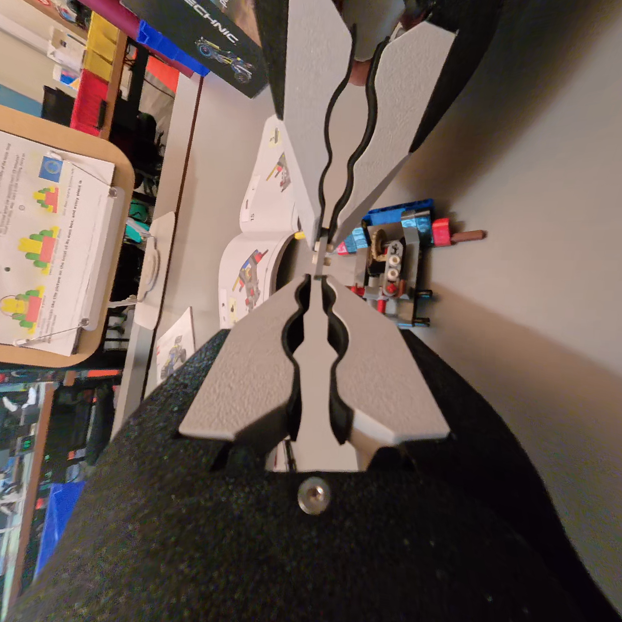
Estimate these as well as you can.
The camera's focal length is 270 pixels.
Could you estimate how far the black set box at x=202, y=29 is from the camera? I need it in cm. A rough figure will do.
27 cm
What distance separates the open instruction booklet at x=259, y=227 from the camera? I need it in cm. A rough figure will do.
29 cm
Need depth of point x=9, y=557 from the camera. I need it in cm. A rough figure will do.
154 cm
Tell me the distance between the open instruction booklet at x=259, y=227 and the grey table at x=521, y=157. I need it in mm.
227 mm
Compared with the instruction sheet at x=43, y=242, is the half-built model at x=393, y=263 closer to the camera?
Yes
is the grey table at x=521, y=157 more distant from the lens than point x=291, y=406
Yes
